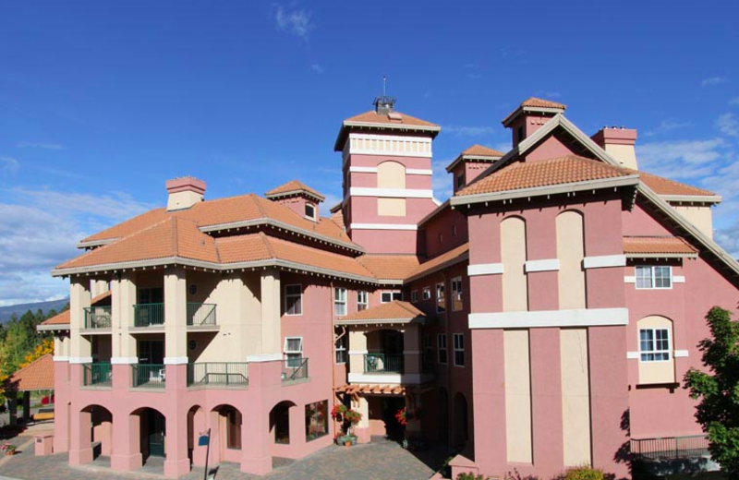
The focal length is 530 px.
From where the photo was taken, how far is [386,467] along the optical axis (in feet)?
70.5

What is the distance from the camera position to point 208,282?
23.6m

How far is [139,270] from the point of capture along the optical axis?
74.4 ft

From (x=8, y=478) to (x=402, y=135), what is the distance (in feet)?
85.7

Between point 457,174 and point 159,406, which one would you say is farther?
point 457,174

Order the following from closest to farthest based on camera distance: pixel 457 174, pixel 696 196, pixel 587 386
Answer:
pixel 587 386
pixel 696 196
pixel 457 174

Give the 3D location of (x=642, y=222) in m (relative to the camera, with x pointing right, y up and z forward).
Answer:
(11.35, 0.75, 22.11)

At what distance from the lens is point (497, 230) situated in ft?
56.6

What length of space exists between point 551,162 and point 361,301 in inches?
573

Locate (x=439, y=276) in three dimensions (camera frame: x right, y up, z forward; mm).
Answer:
(3310, -1732, 25234)

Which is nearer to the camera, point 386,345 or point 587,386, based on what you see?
point 587,386

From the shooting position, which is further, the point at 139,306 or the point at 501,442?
the point at 139,306

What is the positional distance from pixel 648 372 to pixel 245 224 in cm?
1779

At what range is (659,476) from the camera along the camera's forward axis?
709 inches

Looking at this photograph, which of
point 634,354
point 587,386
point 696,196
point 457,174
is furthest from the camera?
point 457,174

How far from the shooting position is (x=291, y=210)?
29.7 metres

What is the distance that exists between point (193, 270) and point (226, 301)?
6.95 ft

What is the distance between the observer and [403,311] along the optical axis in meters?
26.1

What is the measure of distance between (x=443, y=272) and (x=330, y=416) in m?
8.96

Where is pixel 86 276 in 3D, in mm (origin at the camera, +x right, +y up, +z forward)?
(-12896, -1662, 24219)

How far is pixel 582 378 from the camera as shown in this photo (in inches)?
622

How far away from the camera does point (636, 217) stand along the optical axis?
22062 millimetres

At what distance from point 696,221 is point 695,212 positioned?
391mm
